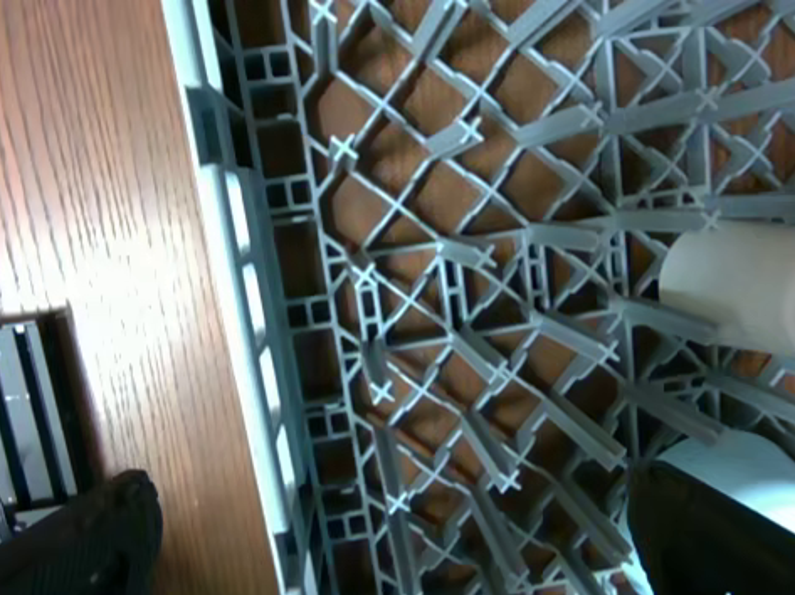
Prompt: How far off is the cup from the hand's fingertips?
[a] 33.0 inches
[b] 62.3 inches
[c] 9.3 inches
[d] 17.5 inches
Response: [c] 9.3 inches

